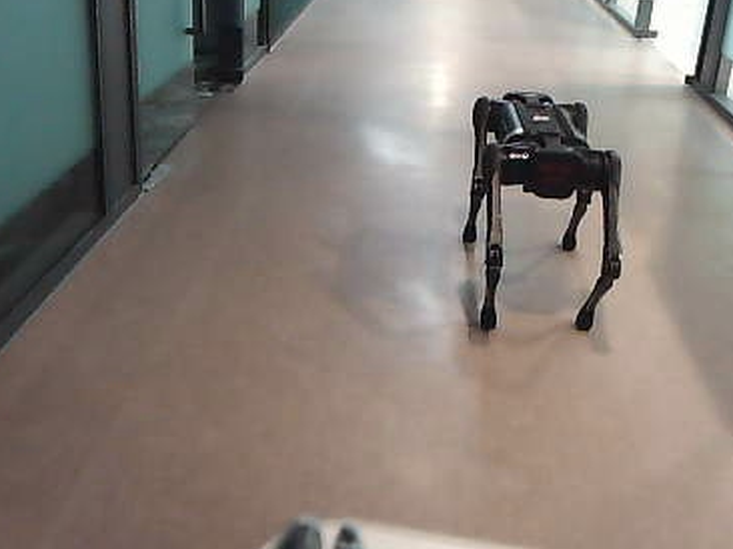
(1) closer to camera: the brown floor @ <297, 315> or the spot at <709, 221>?
Solution: The brown floor @ <297, 315>.
(2) Given the spot at <115, 213> and the spot at <623, 333>, return the one closer to the camera.
Solution: The spot at <623, 333>.
(3) How far from the camera would you say the robot dog @ <547, 165> is? Roughly is fine. Spell it out.
Solution: Two hundred one centimetres.
(4) Depth estimate for the spot at <291, 251>, please. Roughly is fine. Spell it out.
Solution: Two hundred forty-nine centimetres.
